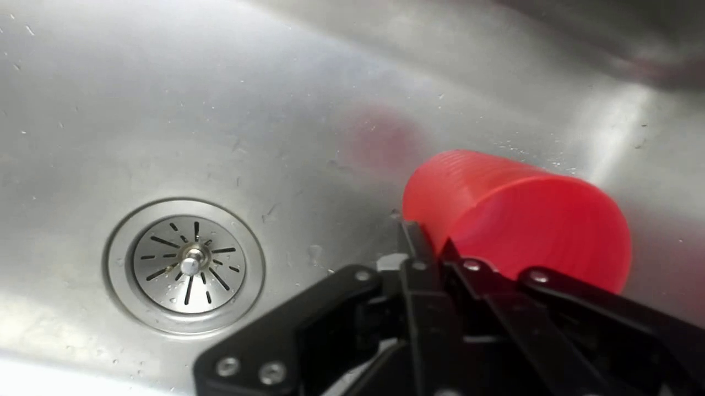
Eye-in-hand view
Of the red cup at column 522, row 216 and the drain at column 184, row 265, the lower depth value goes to the red cup.
